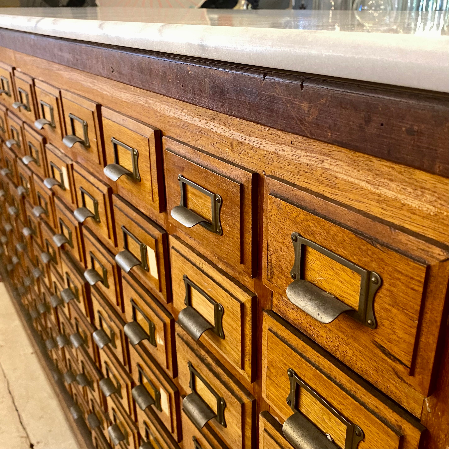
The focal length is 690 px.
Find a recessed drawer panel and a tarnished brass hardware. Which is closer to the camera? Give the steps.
Recessed drawer panel: pixel (214, 308), depth ≈ 66.4 cm
Tarnished brass hardware: pixel (325, 299), depth ≈ 50.8 cm
Compare the depths: 50.8 < 66.4
Closer: tarnished brass hardware
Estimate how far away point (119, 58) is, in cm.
69.9
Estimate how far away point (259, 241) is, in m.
0.585
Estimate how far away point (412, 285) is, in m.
0.457
